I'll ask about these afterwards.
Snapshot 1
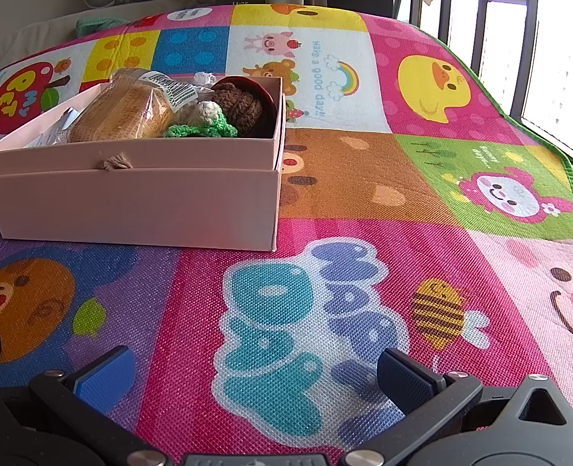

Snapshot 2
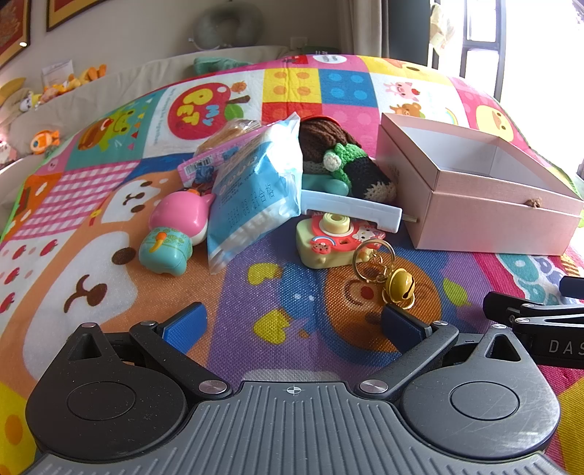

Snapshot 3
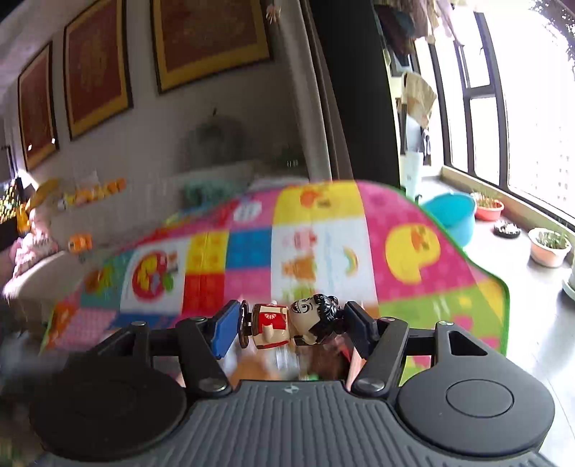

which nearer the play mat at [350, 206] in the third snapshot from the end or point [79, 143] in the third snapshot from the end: Point [79, 143] in the third snapshot from the end.
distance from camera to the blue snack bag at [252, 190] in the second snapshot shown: 169 millimeters.
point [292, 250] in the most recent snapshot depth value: 547 millimeters.
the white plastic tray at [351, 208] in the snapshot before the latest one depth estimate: 189 millimeters.
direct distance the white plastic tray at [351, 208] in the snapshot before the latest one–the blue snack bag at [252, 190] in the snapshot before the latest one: 70 millimeters.
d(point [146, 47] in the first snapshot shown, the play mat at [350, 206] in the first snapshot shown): 382 millimeters.
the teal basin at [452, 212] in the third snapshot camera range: 1057 millimeters.
